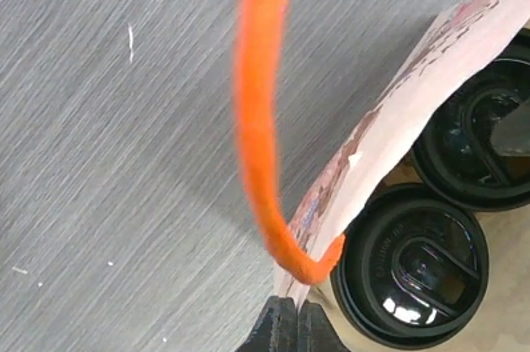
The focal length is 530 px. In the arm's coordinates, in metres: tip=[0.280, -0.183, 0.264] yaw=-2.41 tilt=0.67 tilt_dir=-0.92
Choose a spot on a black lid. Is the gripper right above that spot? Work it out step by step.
Black lid: pixel (410, 274)
Where the gripper would land: (277, 196)
Gap right in the picture ≈ 0.064 m
Gap up in the picture ≈ -0.021 m
Picture right, in the arm's axes = (cos(yaw), sin(yaw)) = (cos(-2.41), sin(-2.41)) = (-0.744, -0.668)
Picture up, in the arm's axes = (-sin(yaw), cos(yaw)) = (0.668, -0.744)
Move = gap right * picture right + gap up * picture up = 0.064 * (-0.744, -0.668) + (-0.021) * (0.668, -0.744) = (-0.062, -0.027) m
Goal = tip + move = (0.280, -0.183) + (-0.062, -0.027) = (0.218, -0.210) m
Length of the move = sqrt((-0.062)^2 + (-0.027)^2) = 0.068 m
Lined up (within 0.02 m)? 0.068 >= 0.02, so no
